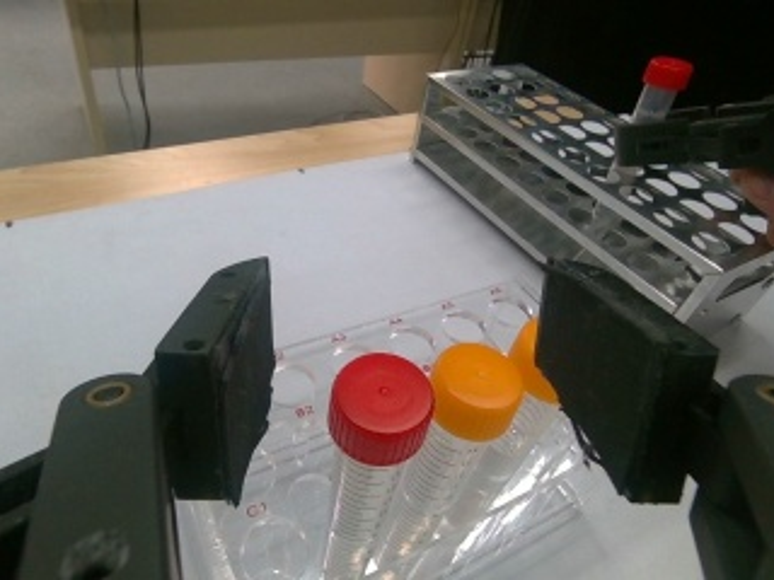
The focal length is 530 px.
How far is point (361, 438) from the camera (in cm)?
9.8
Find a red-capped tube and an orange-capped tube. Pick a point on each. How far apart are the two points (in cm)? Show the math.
Red-capped tube: at (380, 407), depth ≈ 10.0 cm
Orange-capped tube: at (475, 390), depth ≈ 11.5 cm
Offset across the image ≈ 2.1 cm
Depth offset = 11.5 - 10.0 = 1.5 cm
Straight-line distance = √(offset across the image² + depth offset²) = √(2.1² + 1.5²) = 2.6 cm
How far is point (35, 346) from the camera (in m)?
0.257
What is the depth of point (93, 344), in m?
0.262
